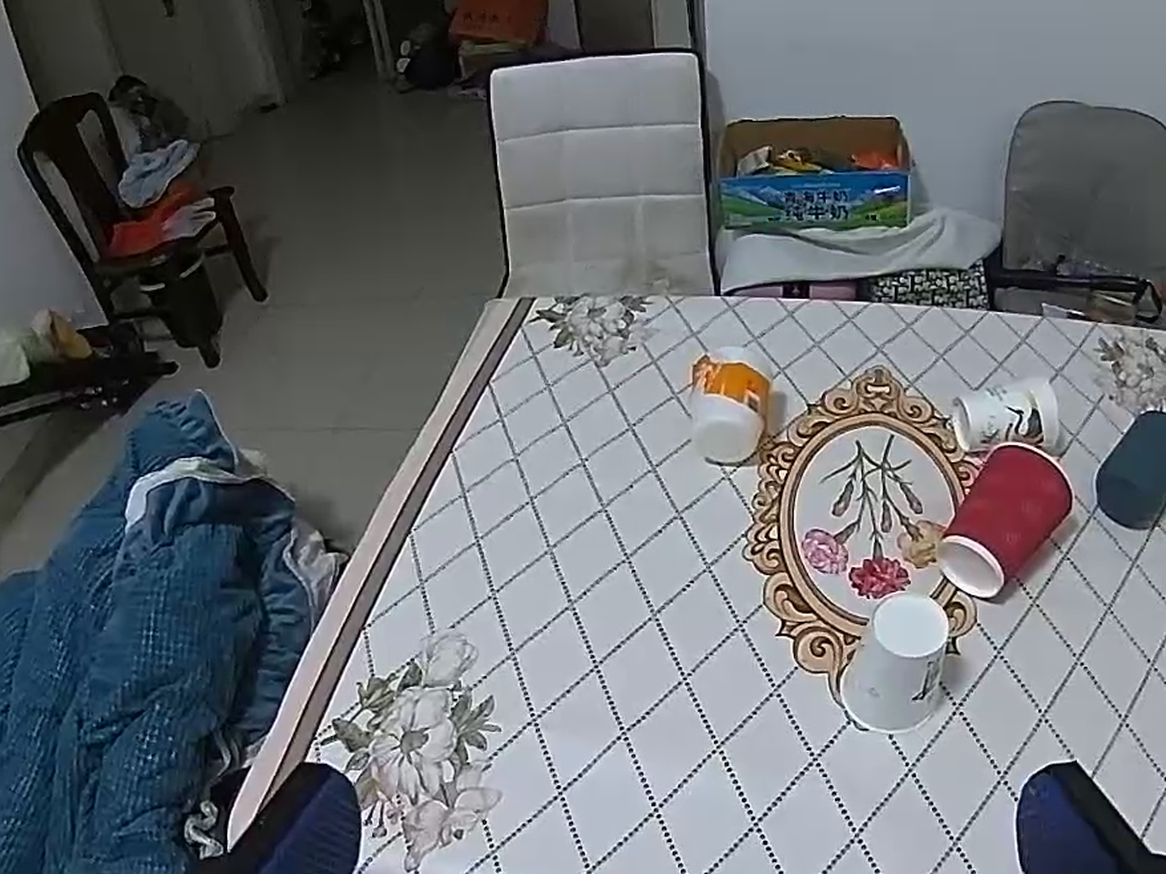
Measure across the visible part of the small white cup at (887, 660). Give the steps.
True span ≈ 6.1 cm
Edge pixels: (851, 656), (941, 667)
Span in pixels = √((941 - 851)² + (667 - 656)²) = 91 px
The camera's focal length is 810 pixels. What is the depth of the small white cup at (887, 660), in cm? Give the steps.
Depth = focal length × true span / span in pixels = 810 × 6.1 / 91 = 54.3 cm
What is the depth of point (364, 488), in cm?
178.8
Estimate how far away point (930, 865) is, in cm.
48.7
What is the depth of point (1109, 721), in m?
0.540
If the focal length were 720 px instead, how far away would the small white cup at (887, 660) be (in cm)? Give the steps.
Depth = focal length × true span / span in pixels = 720 × 6.1 / 91 = 48.3 cm
